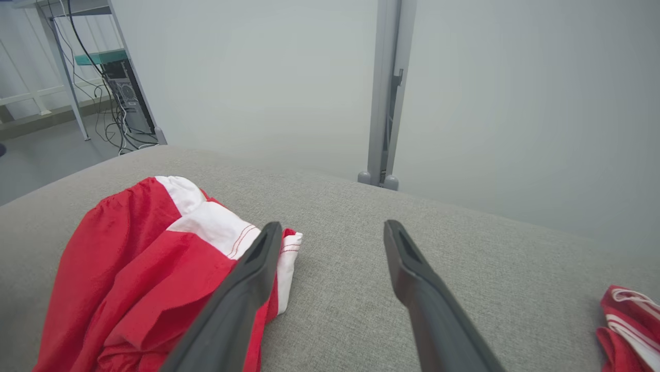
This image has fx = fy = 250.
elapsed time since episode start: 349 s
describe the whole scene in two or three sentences Two gripper fingers reach over a grey textured surface, with a crumpled red and white cloth item on the left and part of another at the right edge. Pale panels with a metal post between them stand behind the surface. A computer tower and loose cables are visible in the upper left background.
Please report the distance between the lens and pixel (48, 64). Approx. 170.3 cm.
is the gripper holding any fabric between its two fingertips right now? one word No
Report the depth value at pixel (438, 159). Approx. 60.4 cm.
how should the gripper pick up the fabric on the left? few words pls Pinch a raised fold, lift gently
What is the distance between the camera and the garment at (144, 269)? Approx. 19.5 cm.
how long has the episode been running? The episode has been running for 349 s.
